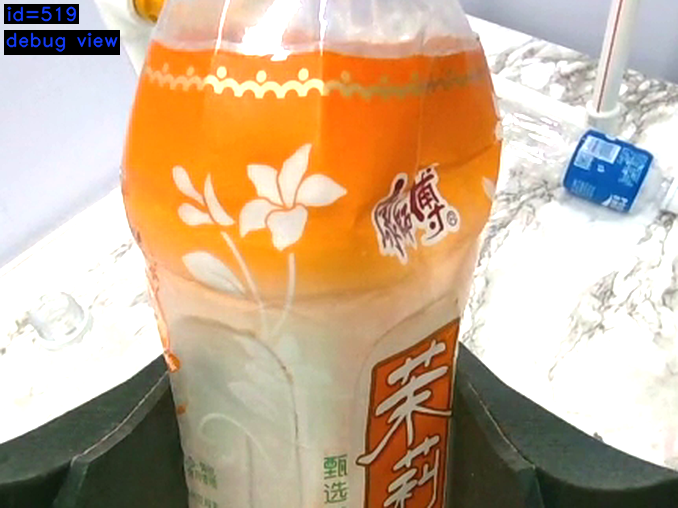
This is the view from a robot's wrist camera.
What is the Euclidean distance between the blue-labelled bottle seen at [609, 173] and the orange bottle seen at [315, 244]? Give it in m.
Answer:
0.573 m.
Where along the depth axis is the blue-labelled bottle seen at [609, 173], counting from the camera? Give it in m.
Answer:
0.584 m.
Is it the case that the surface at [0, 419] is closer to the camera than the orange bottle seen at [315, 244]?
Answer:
No.
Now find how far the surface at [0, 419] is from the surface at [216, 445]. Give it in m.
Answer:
0.547 m.
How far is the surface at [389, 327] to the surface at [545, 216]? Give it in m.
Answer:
0.574 m.
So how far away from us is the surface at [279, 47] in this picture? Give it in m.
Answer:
0.076 m.
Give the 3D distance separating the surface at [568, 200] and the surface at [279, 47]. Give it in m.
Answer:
0.610 m.
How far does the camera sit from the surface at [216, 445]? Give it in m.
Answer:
0.101 m.
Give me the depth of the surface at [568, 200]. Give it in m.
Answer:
0.634 m.
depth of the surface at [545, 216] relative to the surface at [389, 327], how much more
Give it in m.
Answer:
0.534 m.
